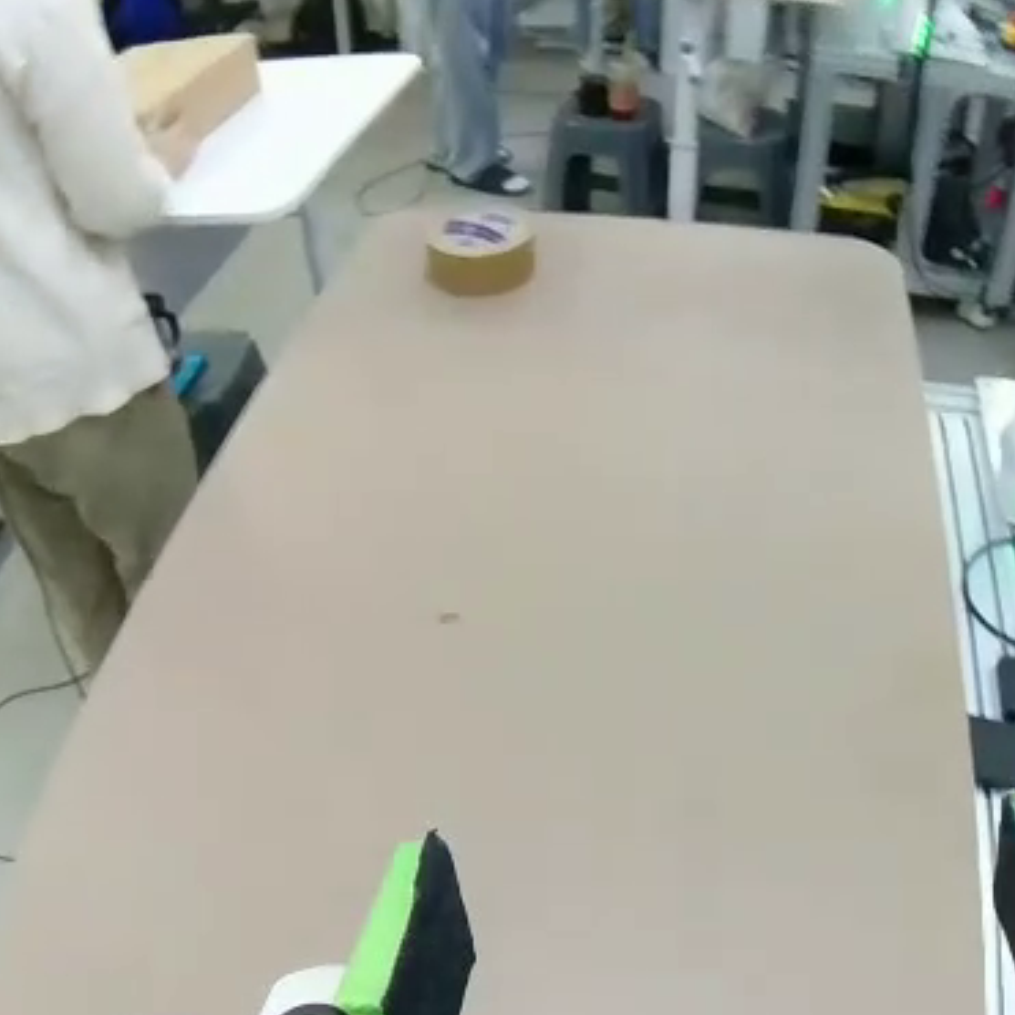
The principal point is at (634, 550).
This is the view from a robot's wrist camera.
Hey, could you tell me where the tape roll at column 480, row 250 sits relative to the gripper camera? Give me x, y, z in meters, with the axes defined as x right, y down, z forward.
(-0.143, -0.291, 0.937)
